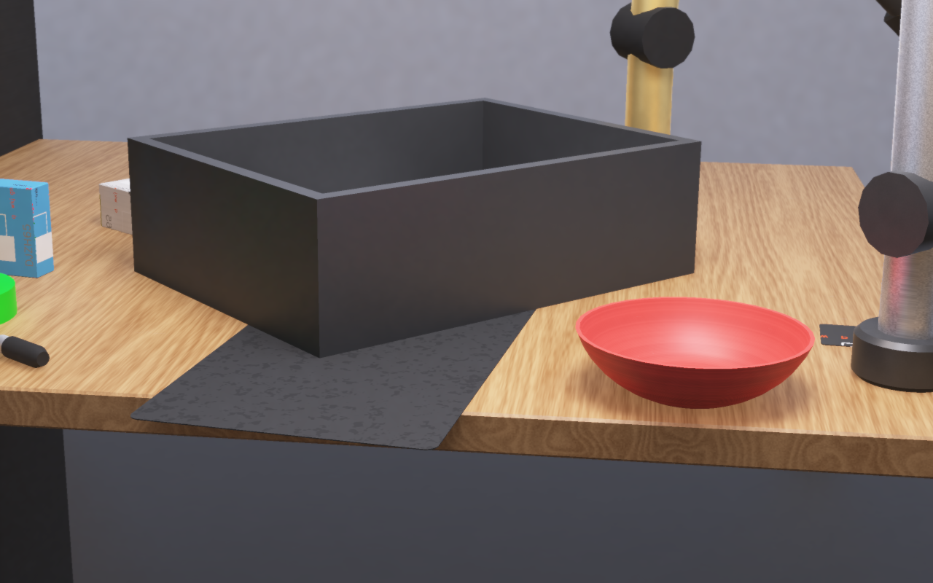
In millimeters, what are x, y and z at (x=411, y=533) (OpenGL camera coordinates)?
(-88, -386, -2393)

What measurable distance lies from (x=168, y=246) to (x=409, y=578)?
1.09 metres

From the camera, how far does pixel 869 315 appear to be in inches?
48.41

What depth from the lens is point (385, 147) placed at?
4.775 ft

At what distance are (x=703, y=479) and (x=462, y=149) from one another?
1.26m

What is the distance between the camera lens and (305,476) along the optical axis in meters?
2.61

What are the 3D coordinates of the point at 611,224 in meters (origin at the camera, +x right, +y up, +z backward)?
(0.123, 0.056, -1.266)

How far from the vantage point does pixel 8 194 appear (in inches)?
50.91

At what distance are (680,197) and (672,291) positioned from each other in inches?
3.41

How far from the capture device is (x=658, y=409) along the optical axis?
1.01 metres

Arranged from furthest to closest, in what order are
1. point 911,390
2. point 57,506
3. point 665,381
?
point 57,506, point 911,390, point 665,381

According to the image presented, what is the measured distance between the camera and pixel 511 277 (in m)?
1.21

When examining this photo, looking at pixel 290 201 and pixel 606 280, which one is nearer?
pixel 290 201

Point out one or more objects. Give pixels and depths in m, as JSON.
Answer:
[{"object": "bowl", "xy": [694, 345], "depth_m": 1.101}]

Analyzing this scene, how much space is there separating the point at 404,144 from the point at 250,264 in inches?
13.64

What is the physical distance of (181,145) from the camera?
1317 mm

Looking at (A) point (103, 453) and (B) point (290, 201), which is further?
(A) point (103, 453)

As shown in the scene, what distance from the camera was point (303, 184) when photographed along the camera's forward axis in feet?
4.61
